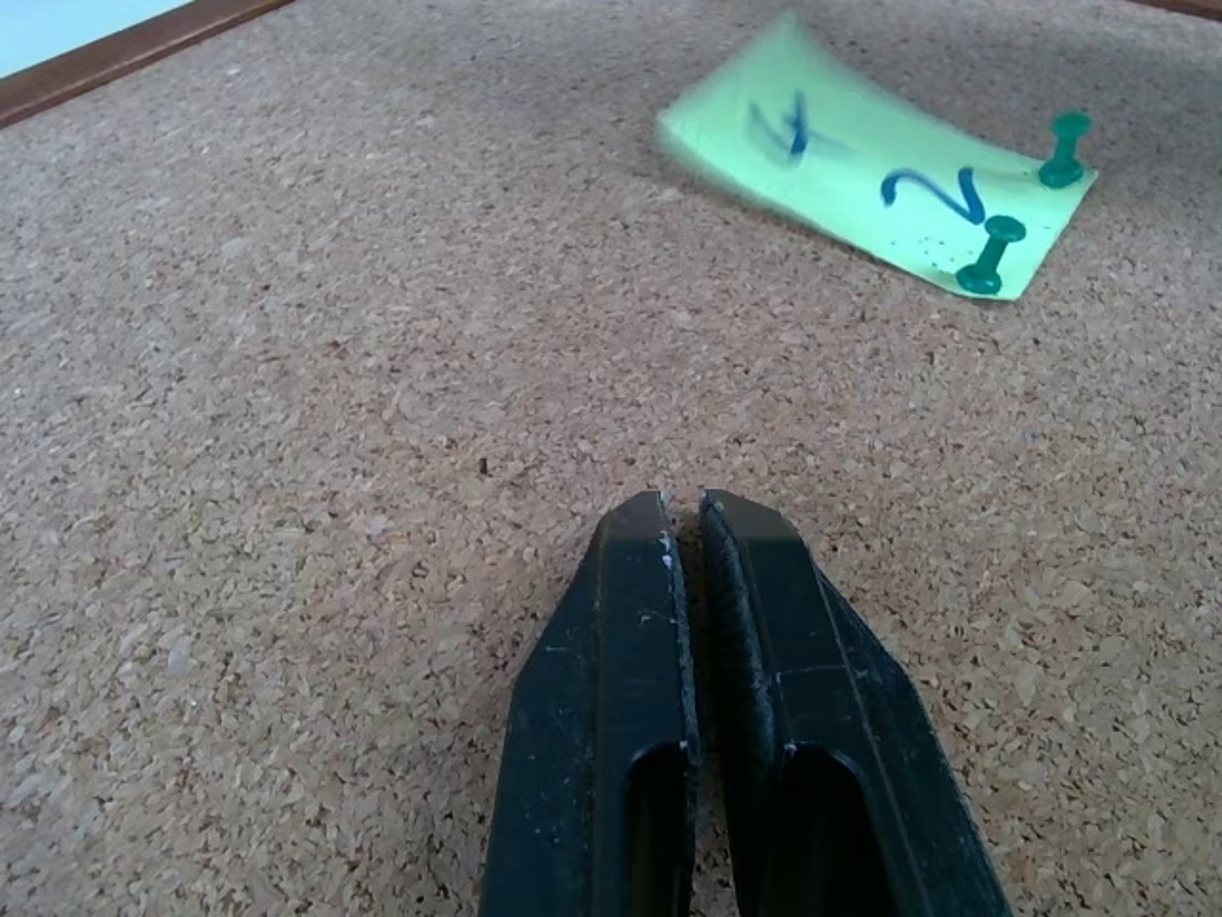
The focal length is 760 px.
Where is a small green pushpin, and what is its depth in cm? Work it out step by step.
Position in the image: (978, 277)
Opposite edges: (973, 291), (1010, 216)
Size in the image = sqrt((1010 - 973)^2 + (291 - 216)^2) = 84 px
Actual size ≈ 1.4 cm
Depth = focal length * actual size / size in the image = 760 * 1.4 / 84 = 12.7 cm
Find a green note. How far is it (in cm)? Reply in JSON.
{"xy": [787, 125], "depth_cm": 16.7}
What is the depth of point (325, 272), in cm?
14.2
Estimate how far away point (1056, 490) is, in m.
0.112
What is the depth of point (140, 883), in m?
0.084
